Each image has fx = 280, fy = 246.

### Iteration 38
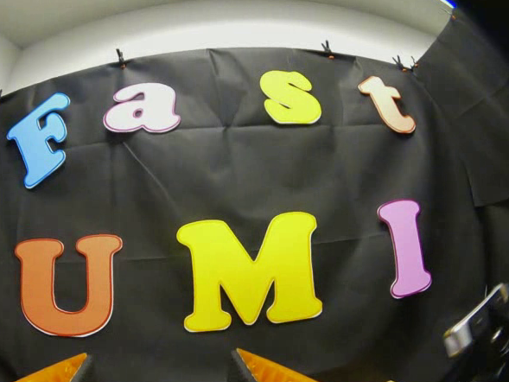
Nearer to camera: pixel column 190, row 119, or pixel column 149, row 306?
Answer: Pixel column 149, row 306.
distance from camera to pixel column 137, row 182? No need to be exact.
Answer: 30 inches.
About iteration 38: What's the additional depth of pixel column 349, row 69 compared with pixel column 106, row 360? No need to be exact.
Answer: 27 inches.

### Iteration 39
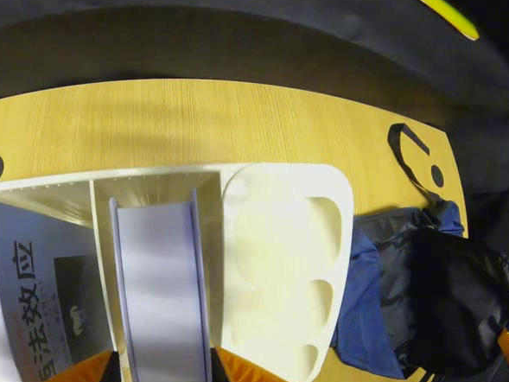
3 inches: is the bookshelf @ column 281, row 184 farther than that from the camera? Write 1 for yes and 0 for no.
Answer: 1
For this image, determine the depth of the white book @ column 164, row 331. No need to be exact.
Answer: 4 inches.
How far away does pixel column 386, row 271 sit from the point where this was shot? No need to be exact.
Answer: 16 inches.

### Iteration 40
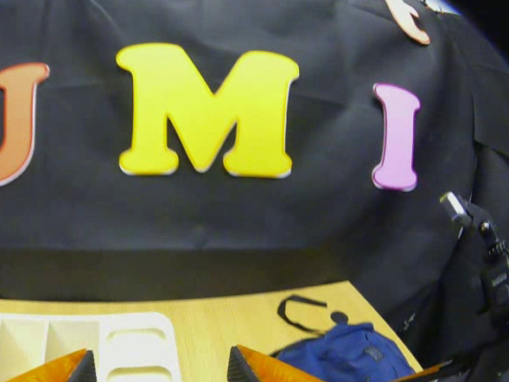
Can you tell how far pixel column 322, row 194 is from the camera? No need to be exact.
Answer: 27 inches.
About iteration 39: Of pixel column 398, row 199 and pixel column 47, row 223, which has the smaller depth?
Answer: Pixel column 47, row 223.
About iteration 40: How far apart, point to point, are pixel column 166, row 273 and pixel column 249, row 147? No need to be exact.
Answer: 16 inches.
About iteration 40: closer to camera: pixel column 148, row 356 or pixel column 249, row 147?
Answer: Pixel column 148, row 356.
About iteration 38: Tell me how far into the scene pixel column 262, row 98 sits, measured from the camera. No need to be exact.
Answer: 39 inches.
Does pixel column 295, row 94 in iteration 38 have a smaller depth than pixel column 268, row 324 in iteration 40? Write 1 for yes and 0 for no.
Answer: 0
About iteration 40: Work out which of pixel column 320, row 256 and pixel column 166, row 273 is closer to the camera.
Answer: Pixel column 166, row 273.
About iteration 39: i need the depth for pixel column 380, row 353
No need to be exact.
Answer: 15 inches.
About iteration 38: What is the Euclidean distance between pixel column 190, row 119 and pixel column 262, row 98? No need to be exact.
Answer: 11 inches.
